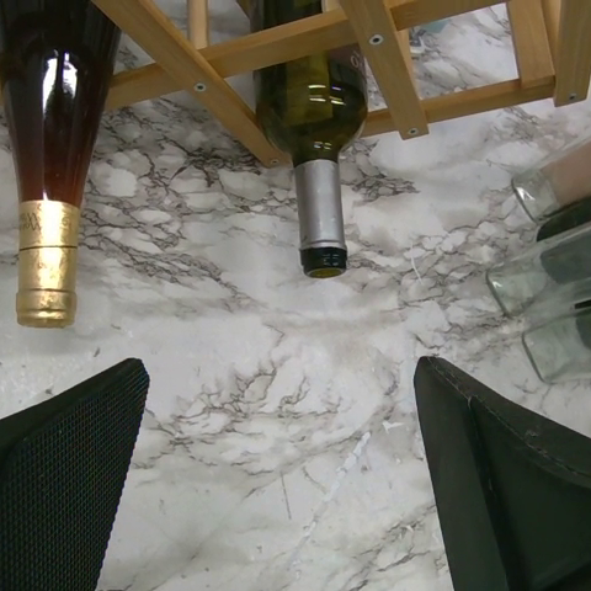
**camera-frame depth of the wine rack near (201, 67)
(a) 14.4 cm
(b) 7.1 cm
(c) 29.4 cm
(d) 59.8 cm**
c

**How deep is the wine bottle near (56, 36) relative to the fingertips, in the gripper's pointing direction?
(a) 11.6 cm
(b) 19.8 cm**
b

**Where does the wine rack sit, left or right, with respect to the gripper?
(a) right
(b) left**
b

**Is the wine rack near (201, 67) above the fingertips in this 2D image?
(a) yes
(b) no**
a

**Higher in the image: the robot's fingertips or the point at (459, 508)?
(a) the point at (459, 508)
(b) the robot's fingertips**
b

